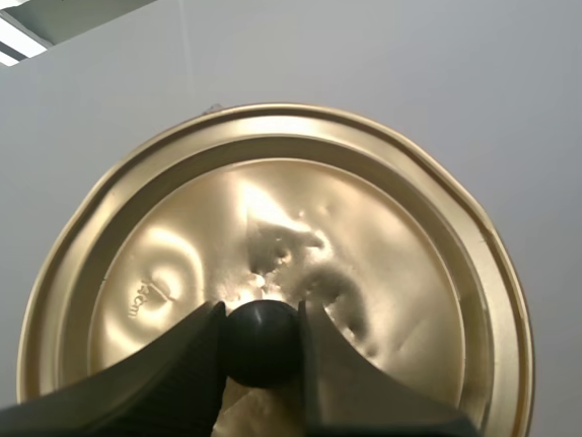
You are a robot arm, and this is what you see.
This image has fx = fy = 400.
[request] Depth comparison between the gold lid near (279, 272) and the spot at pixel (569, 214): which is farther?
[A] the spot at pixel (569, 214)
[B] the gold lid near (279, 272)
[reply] A
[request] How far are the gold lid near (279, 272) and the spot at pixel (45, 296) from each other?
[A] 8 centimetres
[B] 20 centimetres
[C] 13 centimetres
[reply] A
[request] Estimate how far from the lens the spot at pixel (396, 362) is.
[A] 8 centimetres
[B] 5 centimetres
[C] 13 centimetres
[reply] C
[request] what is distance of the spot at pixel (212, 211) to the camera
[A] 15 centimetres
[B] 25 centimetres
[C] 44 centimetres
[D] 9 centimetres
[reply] A
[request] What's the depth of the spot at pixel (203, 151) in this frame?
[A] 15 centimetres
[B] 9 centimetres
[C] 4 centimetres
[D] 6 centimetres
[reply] A
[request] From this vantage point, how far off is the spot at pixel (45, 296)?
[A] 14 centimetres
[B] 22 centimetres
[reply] A
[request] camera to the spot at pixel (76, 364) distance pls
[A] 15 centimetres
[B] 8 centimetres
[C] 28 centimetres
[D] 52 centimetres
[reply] A
